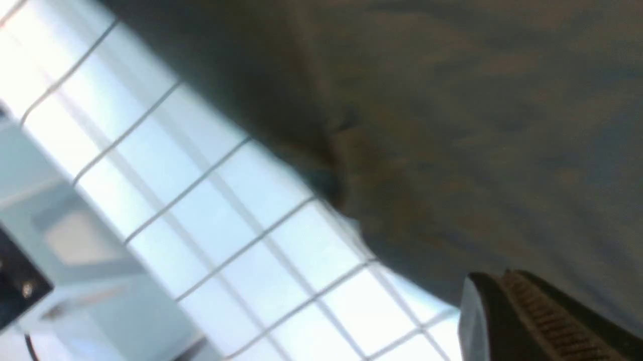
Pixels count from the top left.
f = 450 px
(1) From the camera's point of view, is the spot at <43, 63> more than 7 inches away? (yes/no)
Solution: yes
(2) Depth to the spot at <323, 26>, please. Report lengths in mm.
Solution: roughly 236 millimeters
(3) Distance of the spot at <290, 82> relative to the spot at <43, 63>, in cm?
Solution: roughly 16.0 centimeters
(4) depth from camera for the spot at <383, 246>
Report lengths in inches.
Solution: roughly 9.7 inches
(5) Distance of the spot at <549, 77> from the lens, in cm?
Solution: roughly 21.7 centimeters
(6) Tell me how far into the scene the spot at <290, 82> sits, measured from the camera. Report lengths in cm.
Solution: roughly 24.5 centimeters
